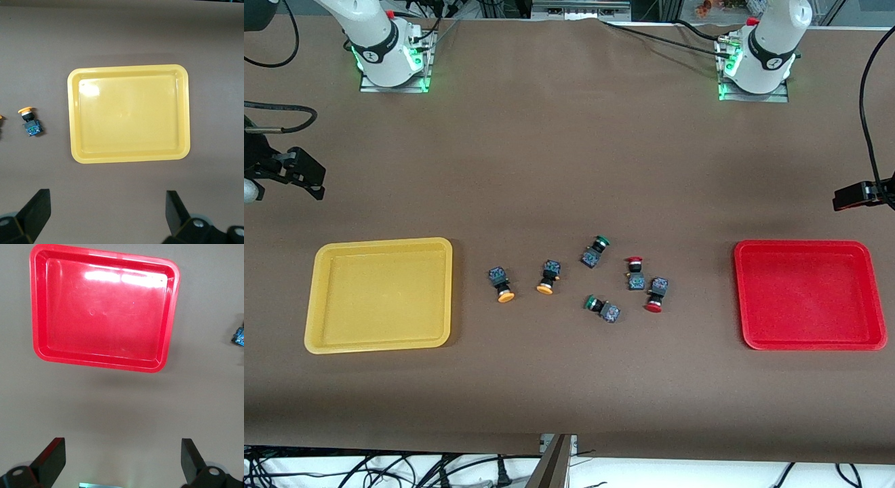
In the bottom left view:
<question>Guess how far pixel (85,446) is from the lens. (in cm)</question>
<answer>~61.3 cm</answer>
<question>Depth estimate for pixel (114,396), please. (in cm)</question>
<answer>~55.6 cm</answer>
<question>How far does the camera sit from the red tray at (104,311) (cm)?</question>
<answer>~49.0 cm</answer>
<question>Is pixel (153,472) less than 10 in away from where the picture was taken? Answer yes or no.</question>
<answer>no</answer>
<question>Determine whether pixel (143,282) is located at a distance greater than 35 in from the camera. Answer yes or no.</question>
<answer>no</answer>
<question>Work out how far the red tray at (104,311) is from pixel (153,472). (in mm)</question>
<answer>~525 mm</answer>
